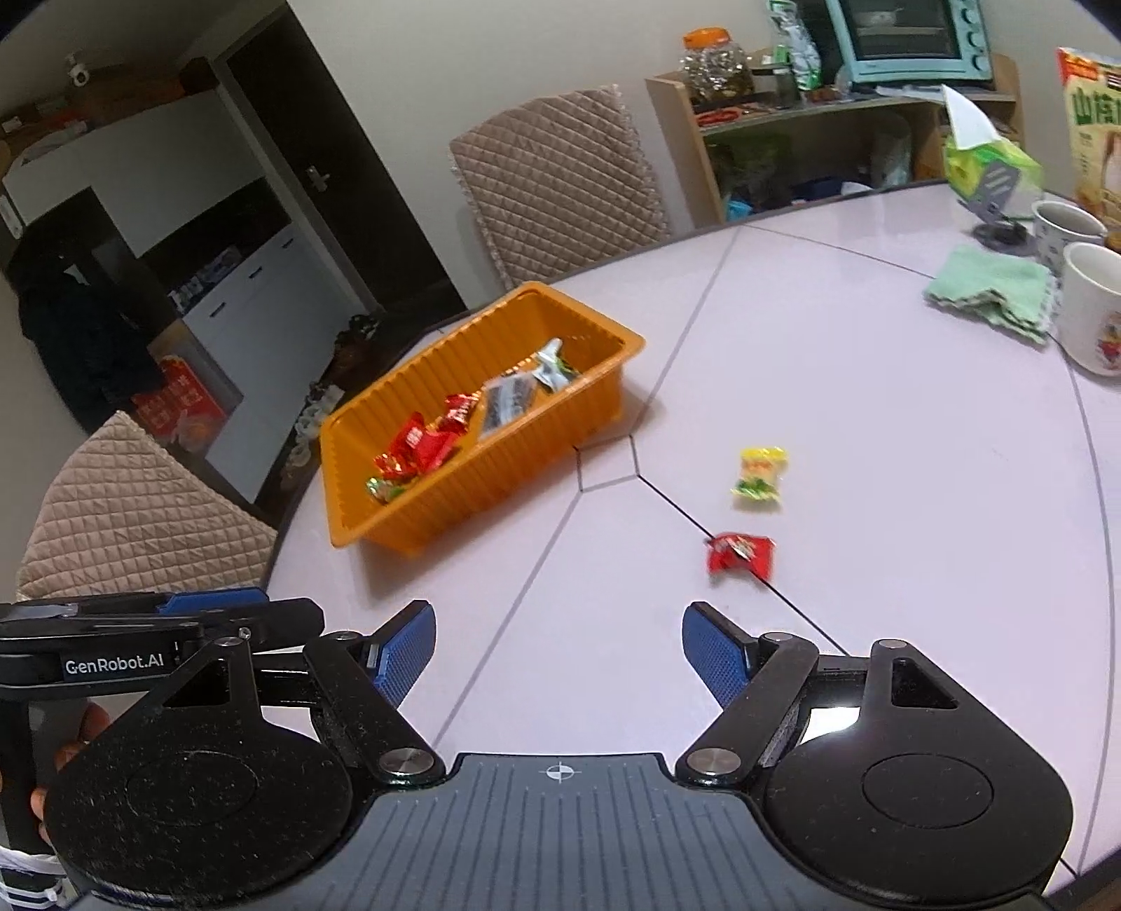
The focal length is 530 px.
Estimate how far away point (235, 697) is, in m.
0.06
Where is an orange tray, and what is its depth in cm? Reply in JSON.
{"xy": [532, 448], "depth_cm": 39.5}
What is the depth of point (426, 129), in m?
1.14
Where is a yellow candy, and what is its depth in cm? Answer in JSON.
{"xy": [759, 475], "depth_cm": 31.7}
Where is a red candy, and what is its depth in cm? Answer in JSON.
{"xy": [740, 553], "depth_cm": 28.3}
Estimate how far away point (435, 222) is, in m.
1.35
